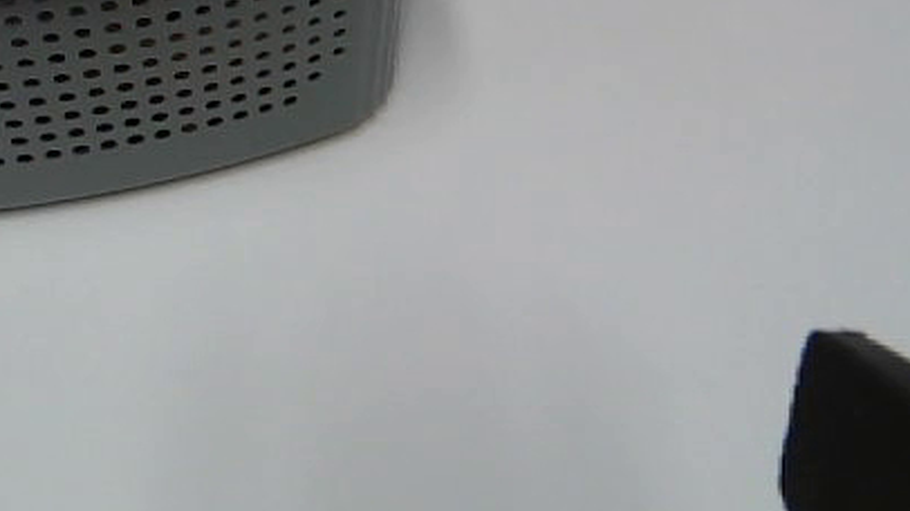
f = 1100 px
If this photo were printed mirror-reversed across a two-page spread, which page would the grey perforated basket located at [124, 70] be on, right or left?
Right.
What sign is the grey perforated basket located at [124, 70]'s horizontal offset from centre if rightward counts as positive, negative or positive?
Negative.
